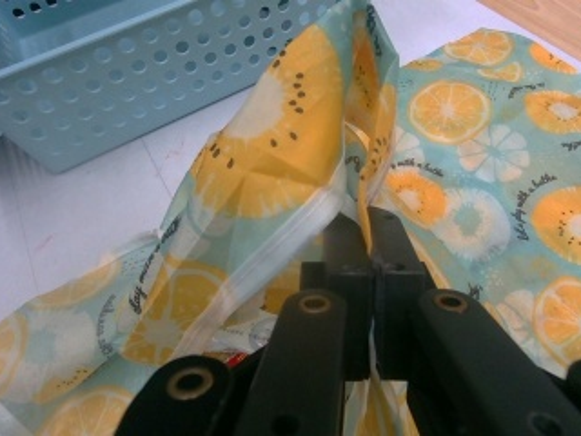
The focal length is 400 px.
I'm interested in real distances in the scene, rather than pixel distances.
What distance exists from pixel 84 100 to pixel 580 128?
0.302m

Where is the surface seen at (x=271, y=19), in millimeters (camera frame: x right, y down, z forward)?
(-12, -134, 267)

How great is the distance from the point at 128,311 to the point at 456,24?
0.320 m

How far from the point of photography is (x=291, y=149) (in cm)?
8.9

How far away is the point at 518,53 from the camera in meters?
0.270

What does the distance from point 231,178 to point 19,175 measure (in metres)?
0.274

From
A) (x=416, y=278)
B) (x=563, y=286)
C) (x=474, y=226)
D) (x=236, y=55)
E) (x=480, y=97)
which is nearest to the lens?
(x=416, y=278)

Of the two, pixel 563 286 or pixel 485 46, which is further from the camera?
pixel 485 46

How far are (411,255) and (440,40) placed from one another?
0.285 meters

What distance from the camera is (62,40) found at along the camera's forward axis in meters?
0.373

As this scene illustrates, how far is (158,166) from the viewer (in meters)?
0.281

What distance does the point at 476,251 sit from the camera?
0.209 m

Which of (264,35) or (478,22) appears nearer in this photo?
(264,35)

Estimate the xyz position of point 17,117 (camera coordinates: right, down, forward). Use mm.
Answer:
(-158, -59, 242)

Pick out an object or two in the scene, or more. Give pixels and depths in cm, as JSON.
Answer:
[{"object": "fabric", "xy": [302, 171], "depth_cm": 8.8}]

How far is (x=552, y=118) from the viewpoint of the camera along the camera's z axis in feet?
0.757

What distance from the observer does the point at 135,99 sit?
10.52 inches

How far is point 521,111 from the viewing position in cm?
24.0
